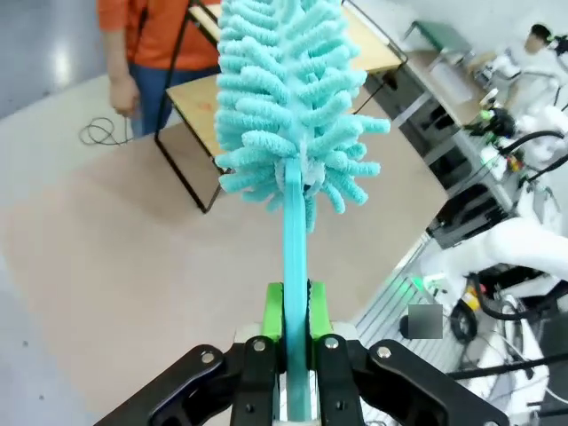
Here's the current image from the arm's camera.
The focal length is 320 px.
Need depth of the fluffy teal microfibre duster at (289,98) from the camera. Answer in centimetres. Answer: About 13.1cm from the camera.
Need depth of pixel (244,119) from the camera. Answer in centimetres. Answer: About 12.9cm from the camera.
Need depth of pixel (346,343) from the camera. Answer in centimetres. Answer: About 10.2cm from the camera.
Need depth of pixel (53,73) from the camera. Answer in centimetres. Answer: About 150.2cm from the camera.
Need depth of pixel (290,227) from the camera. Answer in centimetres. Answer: About 13.1cm from the camera.
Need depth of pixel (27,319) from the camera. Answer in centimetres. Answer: About 41.1cm from the camera.
